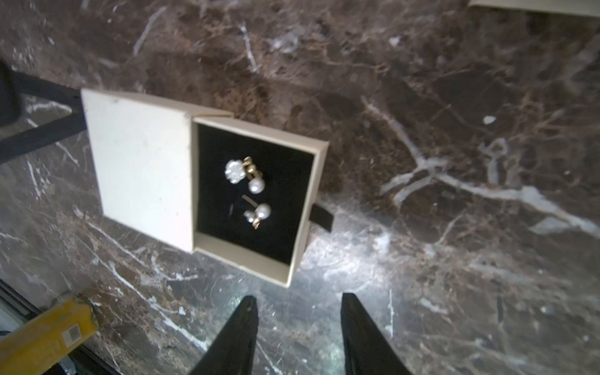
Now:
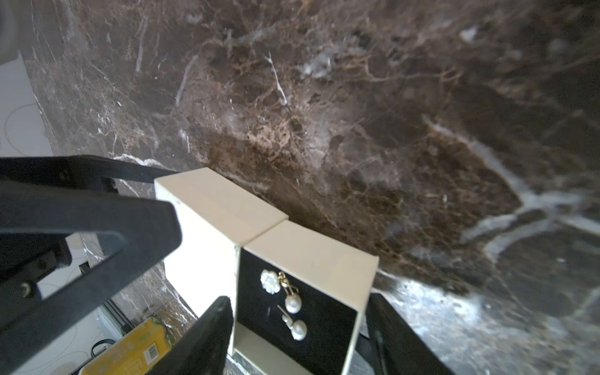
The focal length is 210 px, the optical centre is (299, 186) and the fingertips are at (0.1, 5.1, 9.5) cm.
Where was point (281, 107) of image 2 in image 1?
[250, 73]
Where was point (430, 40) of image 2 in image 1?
[370, 40]
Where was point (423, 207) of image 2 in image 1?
[357, 168]
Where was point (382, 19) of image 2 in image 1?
[339, 15]
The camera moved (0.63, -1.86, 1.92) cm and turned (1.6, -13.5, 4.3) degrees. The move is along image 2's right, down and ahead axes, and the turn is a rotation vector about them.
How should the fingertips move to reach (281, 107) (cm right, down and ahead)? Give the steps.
In image 1: (250, 73)
Lens distortion: small, but non-square pixels can throw off triangulation
Depth by eye ≈ 11.3 cm
Right of the camera ≈ -1.0 cm
Down from the camera ≈ -4.0 cm
Offset = (right, down, depth) − fingertips = (-1.0, -4.0, 11.3) − (0.1, 5.1, 9.5) = (-1.1, -9.1, 1.8) cm
Between the fingers? no
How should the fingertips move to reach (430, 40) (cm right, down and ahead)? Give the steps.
In image 1: (370, 40)
Lens distortion: small, but non-square pixels can throw off triangulation
Depth by eye ≈ 7.5 cm
Right of the camera ≈ 4.7 cm
Down from the camera ≈ -4.9 cm
Offset = (right, down, depth) − fingertips = (4.7, -4.9, 7.5) − (0.1, 5.1, 9.5) = (4.6, -10.0, -2.0) cm
Between the fingers? no
